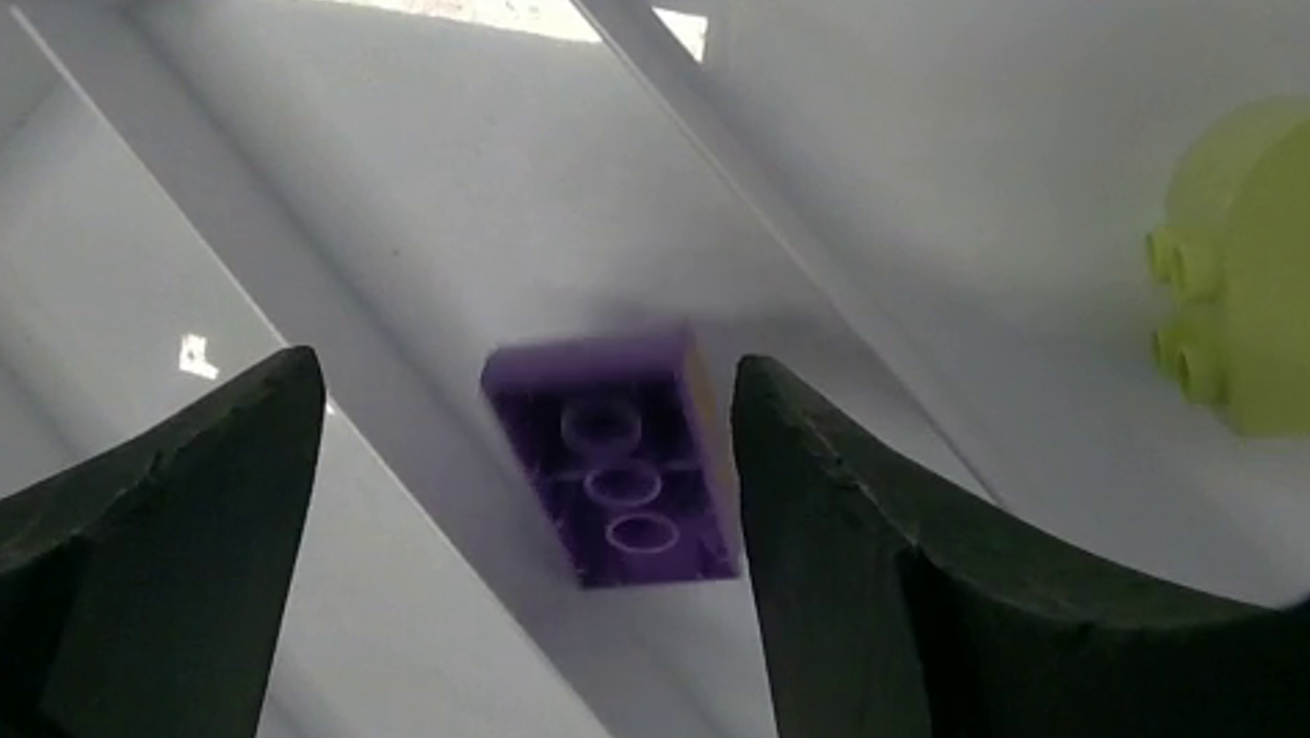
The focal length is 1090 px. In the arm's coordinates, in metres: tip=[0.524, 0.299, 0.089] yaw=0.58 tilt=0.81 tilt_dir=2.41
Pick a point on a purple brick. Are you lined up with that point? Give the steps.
Purple brick: pixel (620, 465)
Going straight down, the gripper lands at: (564, 348)
Error right in the picture ≈ 0.007 m
Error up in the picture ≈ -0.021 m
Picture right, in the arm's axes = (cos(yaw), sin(yaw)) = (cos(0.58), sin(0.58)) = (0.836, 0.548)
Picture up, in the arm's axes = (-sin(yaw), cos(yaw)) = (-0.548, 0.836)
Move = error right × picture right + error up × picture up = 0.007 × (0.836, 0.548) + (-0.021) × (-0.548, 0.836) = (0.017, -0.014) m
Target = tip + move = (0.524, 0.299) + (0.017, -0.014) = (0.541, 0.285) m
Length of the move = √(0.017² + (-0.014)²) = 0.022 m
Lined up (within 0.02 m)? 0.022 ≥ 0.02, so no
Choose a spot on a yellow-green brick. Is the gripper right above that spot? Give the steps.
Yellow-green brick: pixel (1272, 263)
Going straight down, the gripper lands at: (564, 348)
Error right in the picture ≈ 0.100 m
Error up in the picture ≈ 0.016 m
Picture right, in the arm's axes = (cos(yaw), sin(yaw)) = (cos(0.58), sin(0.58)) = (0.836, 0.548)
Picture up, in the arm's axes = (-sin(yaw), cos(yaw)) = (-0.548, 0.836)
Move = error right × picture right + error up × picture up = 0.100 × (0.836, 0.548) + 0.016 × (-0.548, 0.836) = (0.075, 0.068) m
Target = tip + move = (0.524, 0.299) + (0.075, 0.068) = (0.599, 0.367) m
Length of the move = √(0.075² + 0.068²) = 0.101 m
Lined up (within 0.02 m)? 0.101 ≥ 0.02, so no
